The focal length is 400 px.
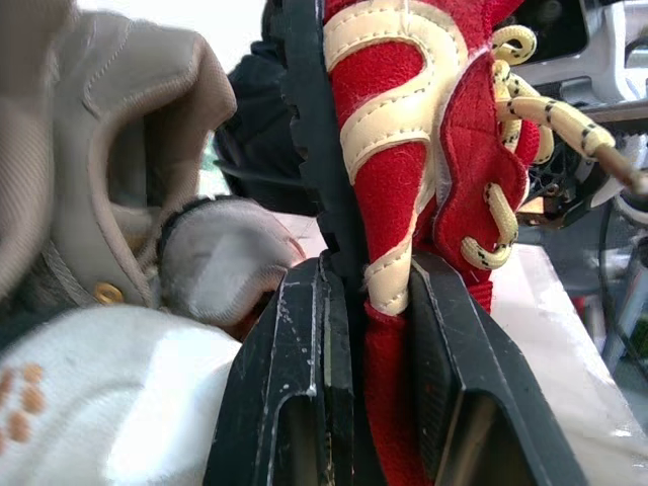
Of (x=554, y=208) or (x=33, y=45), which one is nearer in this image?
(x=33, y=45)

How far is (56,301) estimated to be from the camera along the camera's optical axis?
11.9cm

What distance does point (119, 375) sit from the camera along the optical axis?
0.08 meters

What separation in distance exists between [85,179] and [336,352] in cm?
10.7

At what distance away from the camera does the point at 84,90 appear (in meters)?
0.13

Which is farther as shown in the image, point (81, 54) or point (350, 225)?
point (81, 54)

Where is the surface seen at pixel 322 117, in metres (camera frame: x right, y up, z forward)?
(-0.001, 0.026, 0.083)

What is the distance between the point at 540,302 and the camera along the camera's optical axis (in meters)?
0.48

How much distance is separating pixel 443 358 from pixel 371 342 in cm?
1.8

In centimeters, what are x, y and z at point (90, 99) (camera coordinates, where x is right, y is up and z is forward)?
(-7.6, 4.6, 12.7)

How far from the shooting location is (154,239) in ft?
0.50

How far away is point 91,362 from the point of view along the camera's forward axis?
8.5cm

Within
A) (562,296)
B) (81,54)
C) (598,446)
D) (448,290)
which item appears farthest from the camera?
(562,296)

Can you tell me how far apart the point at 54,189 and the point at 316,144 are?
88mm

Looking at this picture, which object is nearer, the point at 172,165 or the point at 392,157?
the point at 392,157

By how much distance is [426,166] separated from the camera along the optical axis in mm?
80

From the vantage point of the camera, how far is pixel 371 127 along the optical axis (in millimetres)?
75

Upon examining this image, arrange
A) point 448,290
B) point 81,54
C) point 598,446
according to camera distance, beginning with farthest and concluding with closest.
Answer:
point 598,446 > point 81,54 > point 448,290

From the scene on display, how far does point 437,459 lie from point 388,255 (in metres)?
0.04

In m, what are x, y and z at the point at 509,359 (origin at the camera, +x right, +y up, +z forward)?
(0.028, -0.018, 0.060)

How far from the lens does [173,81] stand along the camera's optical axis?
0.14 metres

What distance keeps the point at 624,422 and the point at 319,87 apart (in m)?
0.38

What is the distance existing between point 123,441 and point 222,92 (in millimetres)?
121
